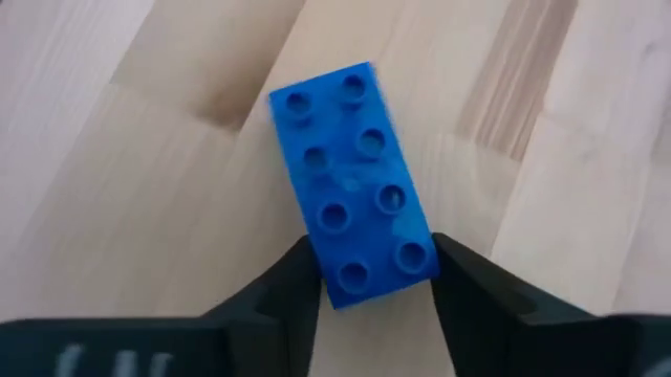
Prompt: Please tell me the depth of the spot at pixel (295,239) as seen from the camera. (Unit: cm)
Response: 10.7 centimetres

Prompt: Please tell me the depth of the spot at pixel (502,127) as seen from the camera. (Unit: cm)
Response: 11.8 centimetres

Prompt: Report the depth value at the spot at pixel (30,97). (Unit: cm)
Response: 10.2 centimetres

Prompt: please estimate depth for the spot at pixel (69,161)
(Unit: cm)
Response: 10.1 centimetres

